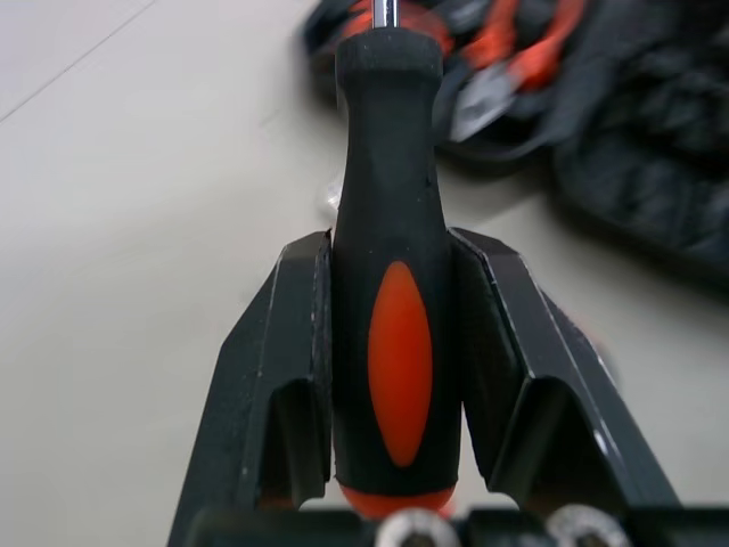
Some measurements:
far object the spot at (510, 320) vs the spot at (408, 48)	the spot at (408, 48)
the spot at (399, 275) distance to camera	74 mm
the spot at (408, 48) to the spot at (408, 310) dist	49 mm
